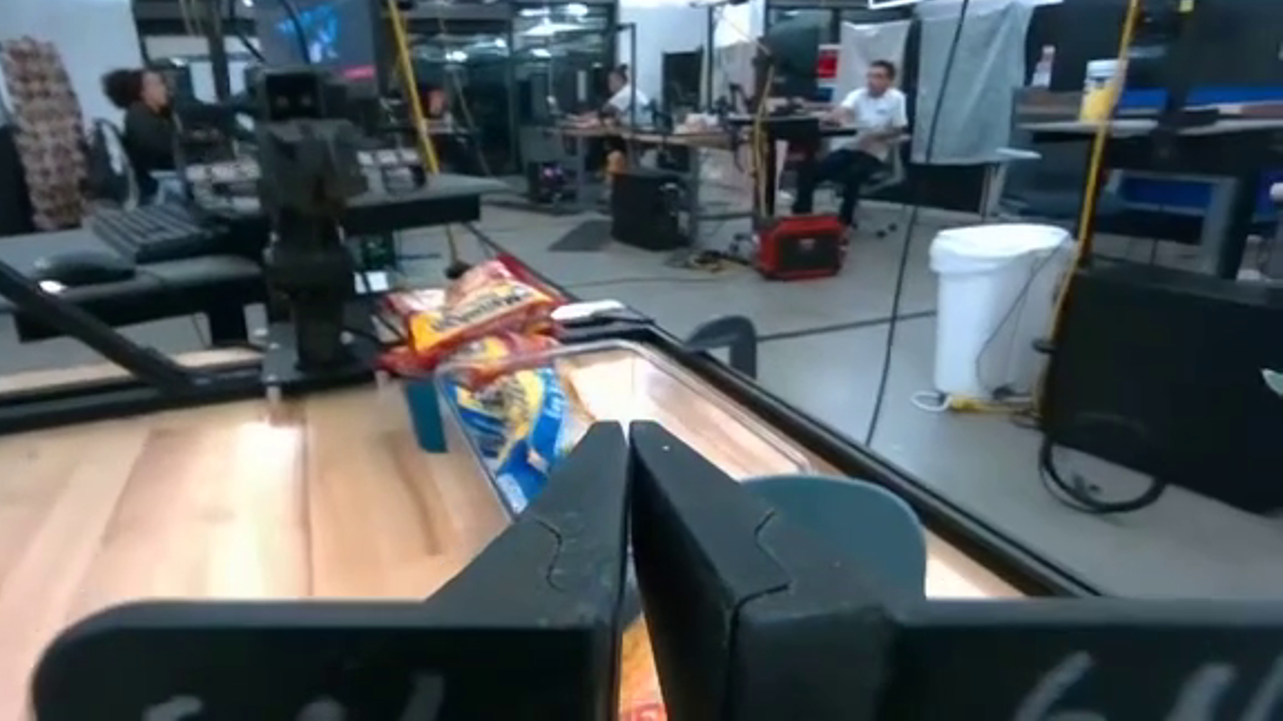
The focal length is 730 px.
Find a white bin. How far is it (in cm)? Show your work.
Pixel: (998, 262)
Edges: (1001, 224), (1001, 387)
Size in pixels = 387 − 224 = 163 px
Actual size ≈ 58.8 cm
Distance = focal length × actual size ÷ size in pixels = 730 × 58.8 ÷ 163 = 263.3 cm
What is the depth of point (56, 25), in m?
4.184
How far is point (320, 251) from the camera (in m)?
0.708
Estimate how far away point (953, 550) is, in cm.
45.7
